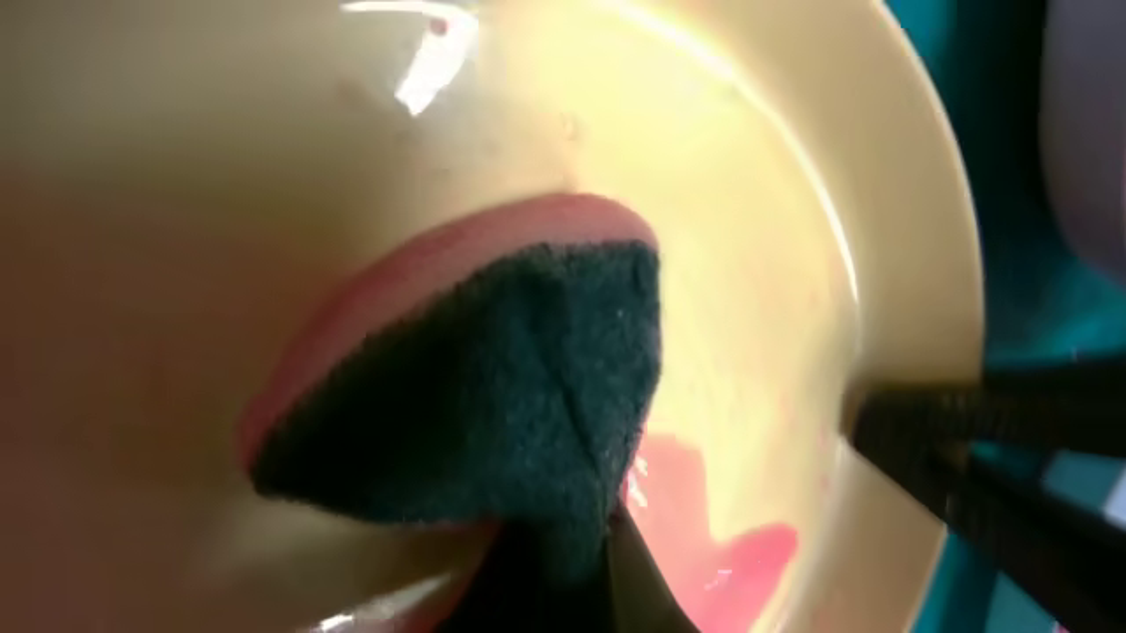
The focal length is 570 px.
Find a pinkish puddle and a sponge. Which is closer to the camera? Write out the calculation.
Pinkish puddle: pixel (722, 574), depth ~ 12.0 cm
Sponge: pixel (451, 405), depth ~ 7.6 cm
Comparison: 7.6 < 12.0
Closer to the camera: sponge
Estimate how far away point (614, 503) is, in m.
0.085
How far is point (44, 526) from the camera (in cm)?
7.1
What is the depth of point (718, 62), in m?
0.089
